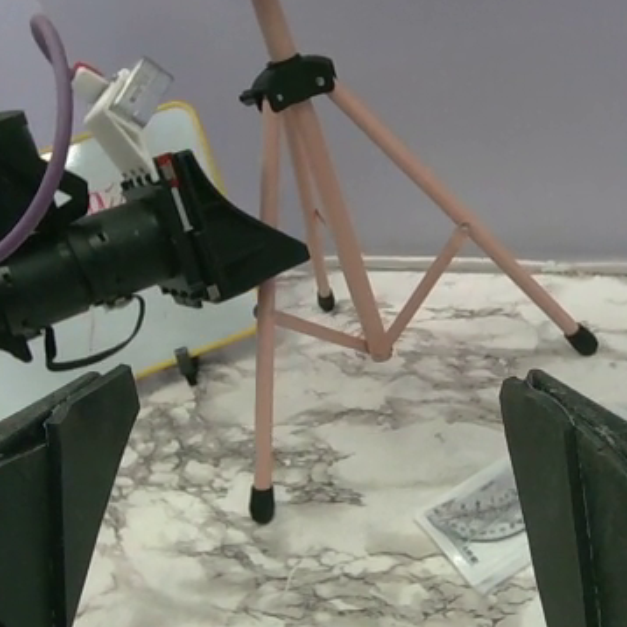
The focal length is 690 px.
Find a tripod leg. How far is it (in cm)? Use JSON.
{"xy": [361, 116], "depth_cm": 50.0}
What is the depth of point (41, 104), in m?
0.922
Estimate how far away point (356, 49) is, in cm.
72.5
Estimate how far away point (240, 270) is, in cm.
45.4
